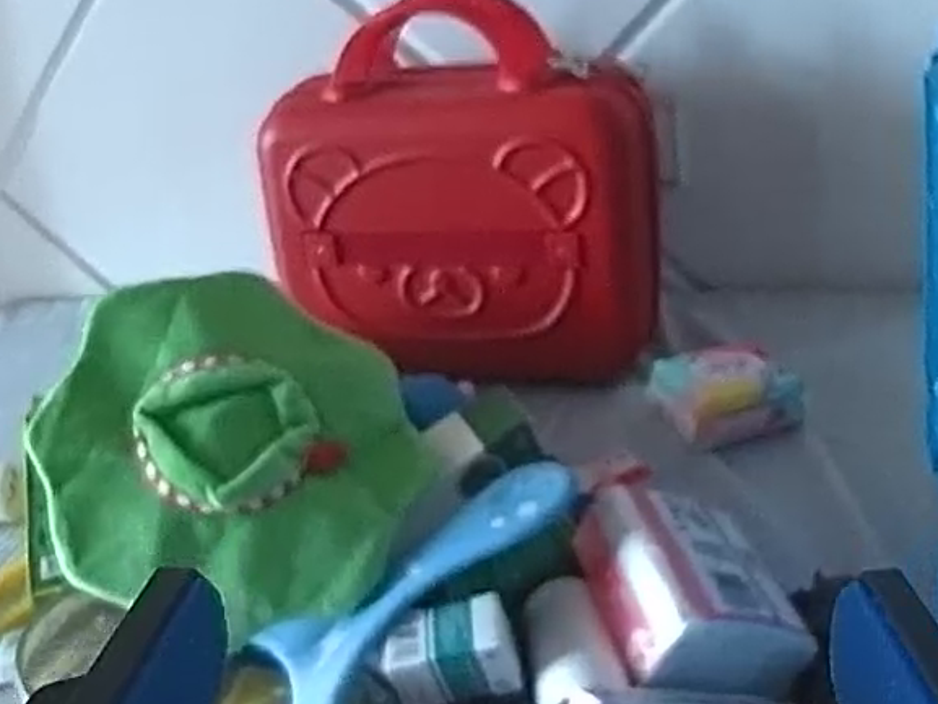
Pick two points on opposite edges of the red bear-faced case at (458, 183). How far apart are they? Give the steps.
True size ≈ 29.1 cm
Edges: (259, 183), (660, 183)
Size in pixels = 660 - 259 = 401 px
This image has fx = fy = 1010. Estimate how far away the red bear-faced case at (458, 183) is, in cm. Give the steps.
Distance = focal length * true size / size in pixels = 1010 * 29.1 / 401 = 73.3 cm
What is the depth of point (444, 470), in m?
0.521
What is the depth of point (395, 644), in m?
0.449
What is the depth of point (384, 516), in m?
0.492
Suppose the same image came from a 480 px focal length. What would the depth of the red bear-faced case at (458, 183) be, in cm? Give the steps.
Distance = focal length * true size / size in pixels = 480 * 29.1 / 401 = 34.8 cm
